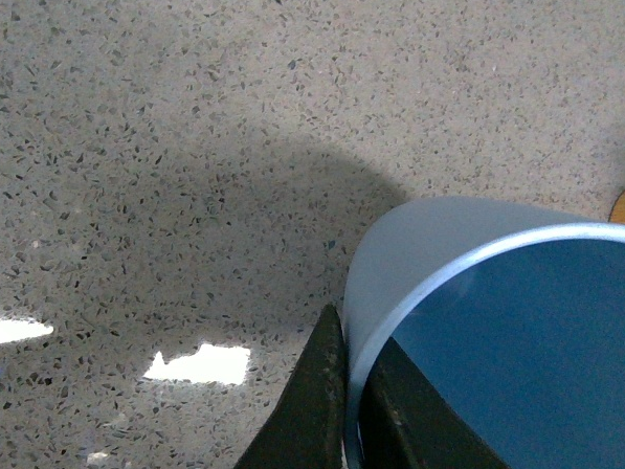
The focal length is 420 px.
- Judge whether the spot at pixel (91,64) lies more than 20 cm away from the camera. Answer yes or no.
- no
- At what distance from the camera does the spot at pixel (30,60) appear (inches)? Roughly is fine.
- I'd say 5 in.
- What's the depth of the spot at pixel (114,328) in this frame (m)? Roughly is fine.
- 0.14 m.
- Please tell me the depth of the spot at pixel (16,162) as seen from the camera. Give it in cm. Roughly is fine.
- About 13 cm from the camera.
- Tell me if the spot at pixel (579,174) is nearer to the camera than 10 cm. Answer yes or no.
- no
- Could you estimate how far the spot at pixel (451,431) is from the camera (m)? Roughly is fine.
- Close to 0.06 m.
